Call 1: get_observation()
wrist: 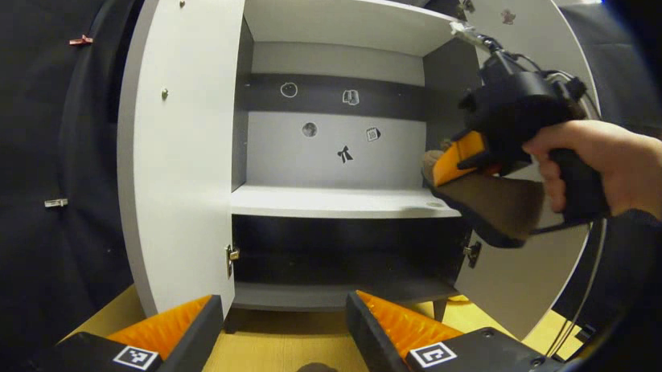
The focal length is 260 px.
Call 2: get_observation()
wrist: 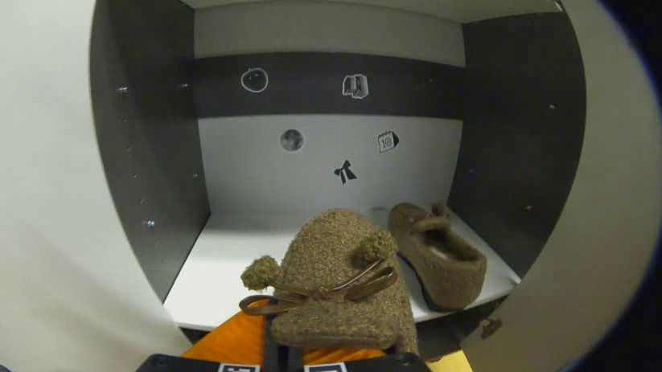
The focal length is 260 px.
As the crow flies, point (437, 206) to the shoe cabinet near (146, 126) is 39.8 centimetres.
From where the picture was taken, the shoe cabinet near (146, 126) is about 21.1 centimetres away.
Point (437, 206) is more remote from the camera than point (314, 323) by 26.7 centimetres.
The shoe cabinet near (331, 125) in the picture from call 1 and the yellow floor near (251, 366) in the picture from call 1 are 64.7 centimetres apart.
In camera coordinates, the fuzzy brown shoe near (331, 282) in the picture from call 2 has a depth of 12.1 centimetres.
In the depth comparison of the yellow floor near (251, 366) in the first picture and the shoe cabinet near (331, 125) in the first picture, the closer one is the yellow floor.
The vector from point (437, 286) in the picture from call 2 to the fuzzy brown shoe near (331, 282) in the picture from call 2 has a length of 19.4 centimetres.
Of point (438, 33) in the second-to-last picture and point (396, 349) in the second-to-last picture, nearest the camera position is point (396, 349) in the second-to-last picture.
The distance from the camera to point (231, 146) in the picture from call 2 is 40.4 centimetres.
